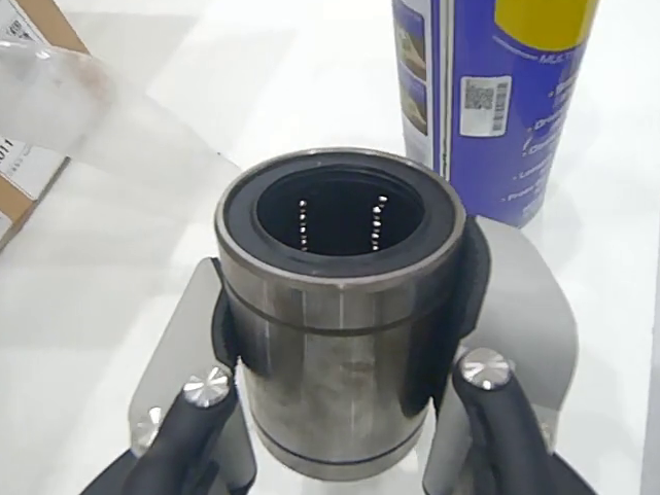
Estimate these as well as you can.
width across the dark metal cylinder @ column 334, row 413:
0.04 metres
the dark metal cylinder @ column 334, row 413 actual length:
0.08 metres
